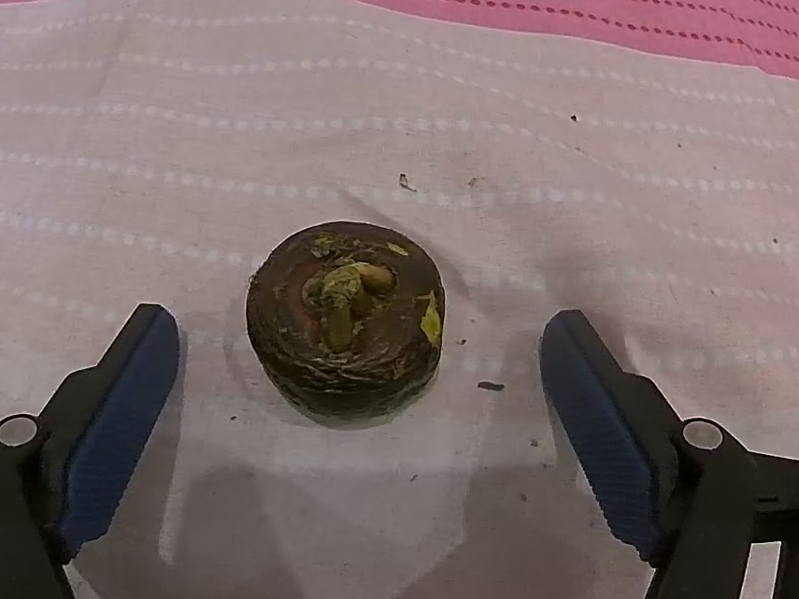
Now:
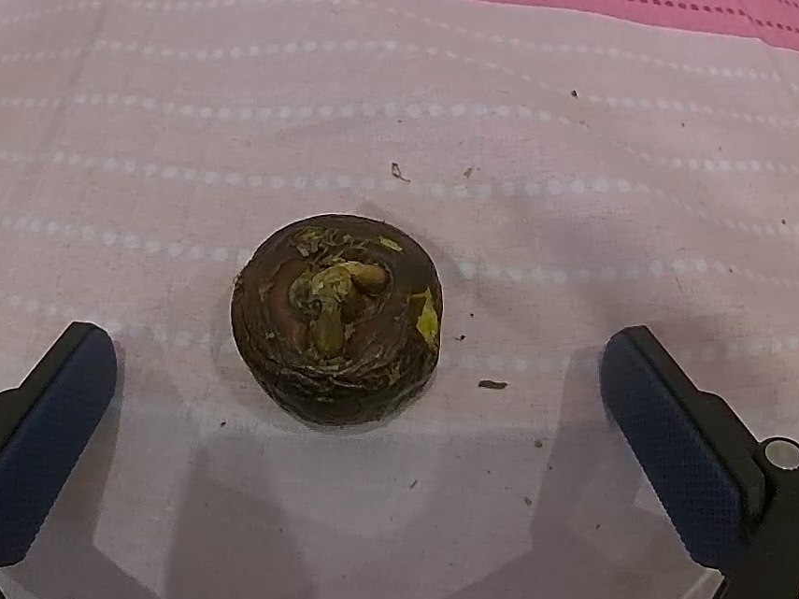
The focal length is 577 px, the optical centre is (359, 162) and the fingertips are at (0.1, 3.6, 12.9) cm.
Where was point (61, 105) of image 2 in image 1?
[84, 112]
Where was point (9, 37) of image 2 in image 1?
[34, 47]
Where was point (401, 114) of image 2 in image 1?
[409, 127]
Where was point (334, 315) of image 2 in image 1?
[344, 312]
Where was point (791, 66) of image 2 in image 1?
[788, 92]
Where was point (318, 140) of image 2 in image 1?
[330, 151]
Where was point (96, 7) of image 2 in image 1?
[119, 20]
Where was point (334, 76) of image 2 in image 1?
[346, 91]
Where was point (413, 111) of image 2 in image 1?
[421, 125]
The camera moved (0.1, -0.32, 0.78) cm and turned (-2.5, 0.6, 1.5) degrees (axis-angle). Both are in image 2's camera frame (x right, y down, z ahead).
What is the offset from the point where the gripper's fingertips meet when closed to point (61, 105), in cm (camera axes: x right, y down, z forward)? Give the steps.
In image 1: (84, 112)
Lens distortion: too large to triangulate
Depth by eye ≈ 14.7 cm
Right of the camera ≈ -8.4 cm
Down from the camera ≈ -1.6 cm
Offset = (right, down, depth) - fingertips = (-8.4, -1.6, 14.7) - (0.1, 3.6, 12.9) = (-8.5, -5.2, 1.8) cm
Between the fingers? no
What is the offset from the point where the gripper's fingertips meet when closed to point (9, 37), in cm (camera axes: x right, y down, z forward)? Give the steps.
In image 1: (34, 47)
Lens distortion: too large to triangulate
Depth by eye ≈ 16.6 cm
Right of the camera ≈ -11.9 cm
Down from the camera ≈ -4.2 cm
Offset = (right, down, depth) - fingertips = (-11.9, -4.2, 16.6) - (0.1, 3.6, 12.9) = (-12.0, -7.8, 3.7) cm
Between the fingers? no
